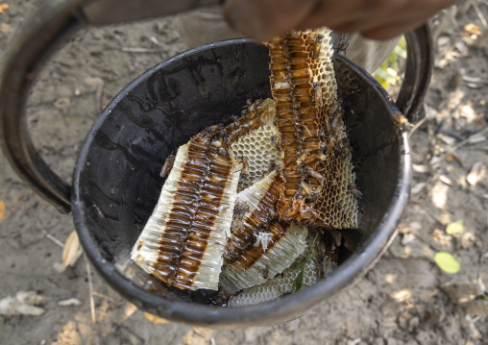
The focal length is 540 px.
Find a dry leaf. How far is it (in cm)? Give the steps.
Position in the image: (71, 250)
Opposite edges: (68, 265), (74, 231)
Size in pixels = √((74 − 68)² + (265 − 231)²) = 35 px
Real size ≈ 4.2 cm
Distance from the camera = focal length × real size / size in pixels = 540 × 4.2 / 35 = 64.8 cm
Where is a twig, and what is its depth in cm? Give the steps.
Position in the image: (140, 50)
Opposite edges: (121, 49), (162, 50)
Size in pixels = √((162 − 121)² + (50 − 49)²) = 41 px
Real size ≈ 6.3 cm
Distance from the camera = focal length × real size / size in pixels = 540 × 6.3 / 41 = 83.0 cm
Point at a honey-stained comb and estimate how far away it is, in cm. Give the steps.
Position in the image: (310, 133)
Opposite edges: (297, 33), (326, 227)
Size in pixels = √((326 − 297)² + (227 − 33)²) = 196 px
Real size ≈ 16.9 cm
Distance from the camera = focal length × real size / size in pixels = 540 × 16.9 / 196 = 46.6 cm
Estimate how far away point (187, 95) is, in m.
0.489
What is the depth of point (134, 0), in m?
0.287
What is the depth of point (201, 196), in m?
0.475
